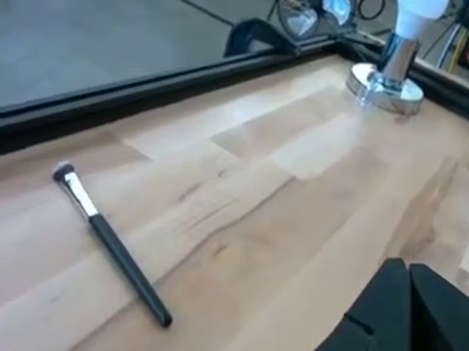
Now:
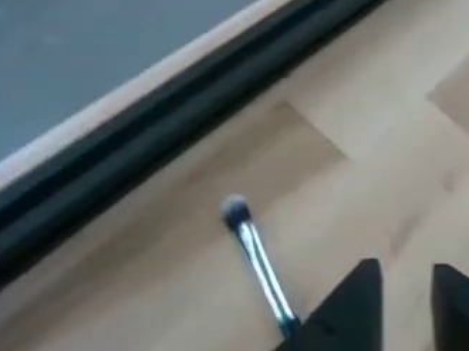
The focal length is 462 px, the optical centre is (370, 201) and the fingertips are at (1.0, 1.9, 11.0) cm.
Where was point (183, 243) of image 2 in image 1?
[18, 182]
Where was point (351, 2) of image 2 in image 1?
[157, 98]
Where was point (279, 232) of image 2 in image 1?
[95, 184]
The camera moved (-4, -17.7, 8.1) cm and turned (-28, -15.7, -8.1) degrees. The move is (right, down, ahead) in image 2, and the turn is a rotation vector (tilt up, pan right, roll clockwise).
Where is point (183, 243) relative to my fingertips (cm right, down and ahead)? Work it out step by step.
Match in image 1: (18, 182)
Lens distortion: small
Without the rotation = (18, 182) rotated by (28, 15.7, 8.1) degrees = (171, -90)
Parallax in y = -90 - 243 = -333 px
Pixels from centre = -90 - 201 = -291 px
Depth = (focal length * move down - pixels from centre * move ahead) / parallax = (462 * (-17.7) - (-291) * 8.1) / (-333) = (-8177.4 - (-2357.1)) / (-333) = -5820.3 / (-333) = 17.5 cm
Right of the camera = (x - centre x) * depth / focal length = (183 - 370) * 17.5 / 462 = -7.1 cm
Down from the camera = (y - centre y) * depth / focal length = (243 - 201) * 17.5 / 462 = 1.6 cm
Offset = (right, down, depth) - fingertips = (-7.1, 1.6, 17.5) - (1.0, 1.9, 11.0) = (-8.1, -0.3, 6.5) cm
Would the fingertips close on that exact spot? no
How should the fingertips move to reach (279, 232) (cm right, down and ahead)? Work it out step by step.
Match in image 1: (95, 184)
Lens distortion: small
Without the rotation = (95, 184) rotated by (28, 15.7, 8.1) degrees = (239, -84)
Parallax in y = -84 - 232 = -316 px
Pixels from centre = -84 - 201 = -285 px
Depth = (focal length * move down - pixels from centre * move ahead) / parallax = (462 * (-17.7) - (-285) * 8.1) / (-316) = (-8177.4 - (-2308.5)) / (-316) = -5868.9 / (-316) = 18.6 cm
Right of the camera = (x - centre x) * depth / focal length = (279 - 370) * 18.6 / 462 = -3.7 cm
Down from the camera = (y - centre y) * depth / focal length = (232 - 201) * 18.6 / 462 = 1.2 cm
Offset = (right, down, depth) - fingertips = (-3.7, 1.2, 18.6) - (1.0, 1.9, 11.0) = (-4.7, -0.7, 7.6) cm
Would the fingertips close on that exact spot? no
